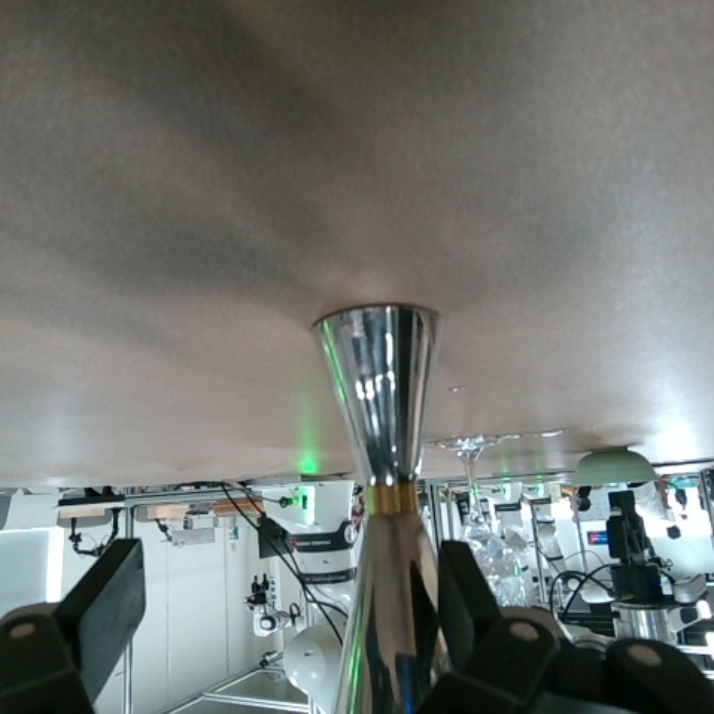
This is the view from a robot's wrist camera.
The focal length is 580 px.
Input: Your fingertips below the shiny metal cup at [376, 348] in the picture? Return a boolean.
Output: true
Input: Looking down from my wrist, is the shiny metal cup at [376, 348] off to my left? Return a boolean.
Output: false
